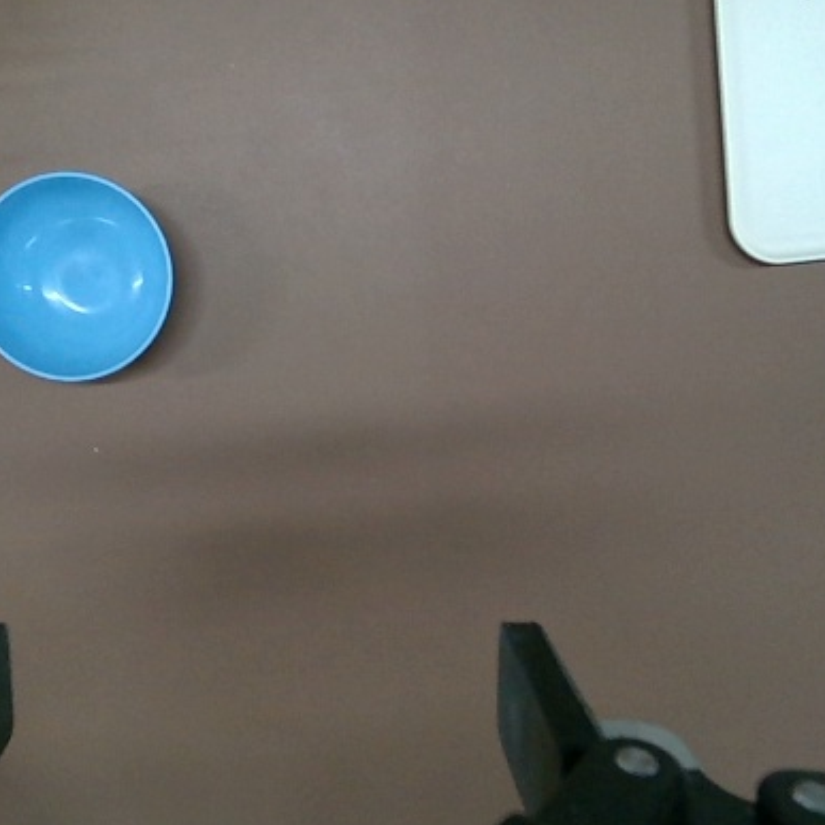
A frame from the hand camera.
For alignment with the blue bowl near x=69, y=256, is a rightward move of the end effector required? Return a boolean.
False
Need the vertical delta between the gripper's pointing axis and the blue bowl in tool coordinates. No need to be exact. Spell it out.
Three inches up
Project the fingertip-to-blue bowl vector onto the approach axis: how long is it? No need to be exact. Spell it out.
Sixteen inches
